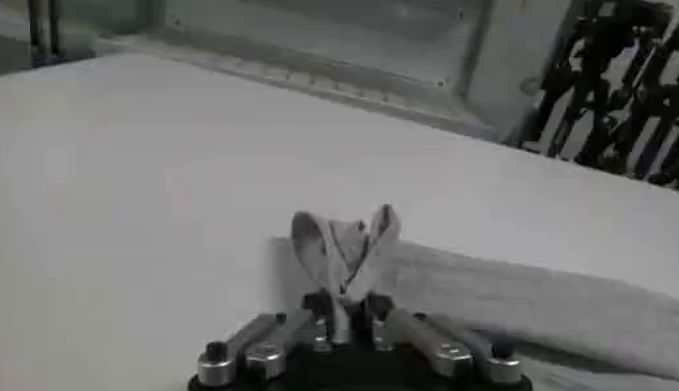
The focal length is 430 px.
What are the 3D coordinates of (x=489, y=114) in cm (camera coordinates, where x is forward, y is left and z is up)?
(108.8, -37.1, 20.0)

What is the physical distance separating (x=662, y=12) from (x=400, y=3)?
0.607m

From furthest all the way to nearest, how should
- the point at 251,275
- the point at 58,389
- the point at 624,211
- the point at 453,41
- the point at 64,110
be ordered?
the point at 453,41, the point at 624,211, the point at 64,110, the point at 251,275, the point at 58,389

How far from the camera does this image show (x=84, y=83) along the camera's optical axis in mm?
425

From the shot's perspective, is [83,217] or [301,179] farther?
[301,179]

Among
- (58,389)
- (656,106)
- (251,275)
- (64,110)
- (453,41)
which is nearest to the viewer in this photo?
(58,389)

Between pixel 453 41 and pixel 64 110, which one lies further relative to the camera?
pixel 453 41

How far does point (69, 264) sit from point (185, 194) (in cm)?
9.7

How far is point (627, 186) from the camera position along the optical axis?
590 mm

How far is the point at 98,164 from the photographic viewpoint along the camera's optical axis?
11.51 inches

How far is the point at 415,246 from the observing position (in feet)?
0.940

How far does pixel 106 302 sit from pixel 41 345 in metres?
0.032

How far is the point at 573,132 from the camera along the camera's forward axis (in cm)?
109.7

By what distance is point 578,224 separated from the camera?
0.430 meters

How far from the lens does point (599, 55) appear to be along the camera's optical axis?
1068 mm

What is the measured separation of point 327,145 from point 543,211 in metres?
0.225

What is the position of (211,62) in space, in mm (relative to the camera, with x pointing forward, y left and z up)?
(944, 285, 295)

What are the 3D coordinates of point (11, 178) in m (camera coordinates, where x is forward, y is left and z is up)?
(0.249, 0.198, 0.010)

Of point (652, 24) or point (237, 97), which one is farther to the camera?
point (652, 24)

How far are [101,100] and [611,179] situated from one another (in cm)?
63.6

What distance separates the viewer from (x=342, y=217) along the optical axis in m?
0.317

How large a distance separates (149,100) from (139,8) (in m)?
0.895

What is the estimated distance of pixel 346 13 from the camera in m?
1.246
